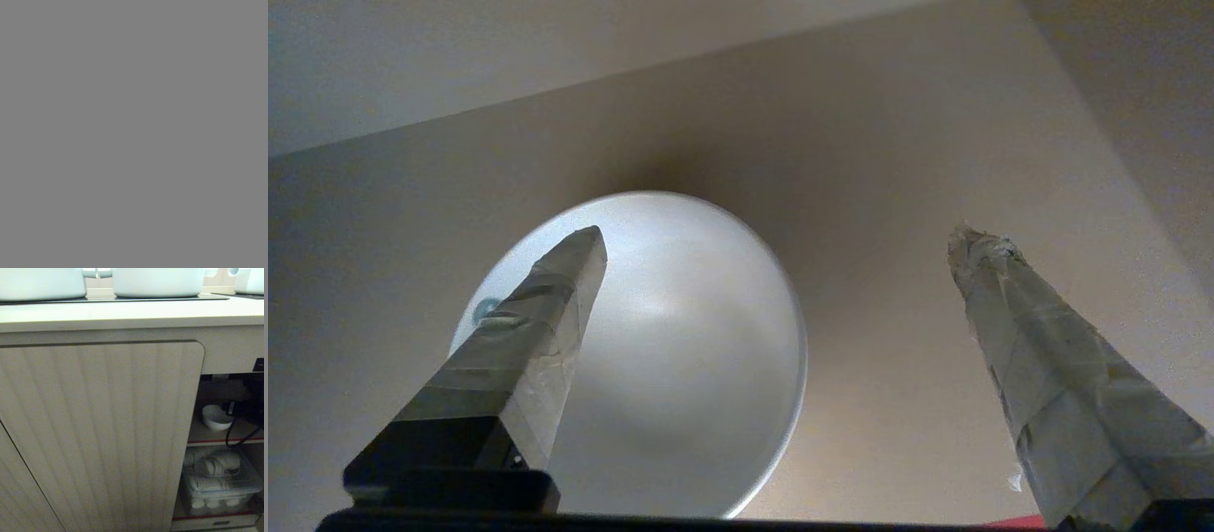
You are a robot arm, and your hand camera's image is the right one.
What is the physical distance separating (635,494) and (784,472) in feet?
0.18

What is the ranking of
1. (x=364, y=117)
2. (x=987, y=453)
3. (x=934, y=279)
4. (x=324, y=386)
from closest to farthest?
(x=987, y=453) → (x=934, y=279) → (x=324, y=386) → (x=364, y=117)

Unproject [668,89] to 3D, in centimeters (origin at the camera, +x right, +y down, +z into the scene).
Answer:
(-4.4, -10.2, 27.2)

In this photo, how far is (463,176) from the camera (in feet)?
0.89

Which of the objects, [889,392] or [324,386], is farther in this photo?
[324,386]

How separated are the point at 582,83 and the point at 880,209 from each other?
0.632 feet

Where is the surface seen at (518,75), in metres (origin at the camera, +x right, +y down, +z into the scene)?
(-0.132, -0.113, 0.276)

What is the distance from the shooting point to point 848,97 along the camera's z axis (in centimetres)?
24.8

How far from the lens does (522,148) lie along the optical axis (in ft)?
0.89

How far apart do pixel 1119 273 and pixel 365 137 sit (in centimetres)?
41.6

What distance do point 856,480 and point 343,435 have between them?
23.1 cm

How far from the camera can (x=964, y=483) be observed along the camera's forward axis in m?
0.17

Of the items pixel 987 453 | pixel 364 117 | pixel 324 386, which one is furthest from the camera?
pixel 364 117

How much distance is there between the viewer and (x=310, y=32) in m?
0.24

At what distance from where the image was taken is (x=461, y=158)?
276mm

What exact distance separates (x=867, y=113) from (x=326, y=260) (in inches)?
12.05

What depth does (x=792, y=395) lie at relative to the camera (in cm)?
14.2

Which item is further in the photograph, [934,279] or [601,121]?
[601,121]

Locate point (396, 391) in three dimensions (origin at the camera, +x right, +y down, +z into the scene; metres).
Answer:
(-0.164, 0.058, 0.221)

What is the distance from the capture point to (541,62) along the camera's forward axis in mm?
270

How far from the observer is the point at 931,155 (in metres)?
0.23

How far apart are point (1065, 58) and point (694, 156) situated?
0.624 feet

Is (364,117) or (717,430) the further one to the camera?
(364,117)
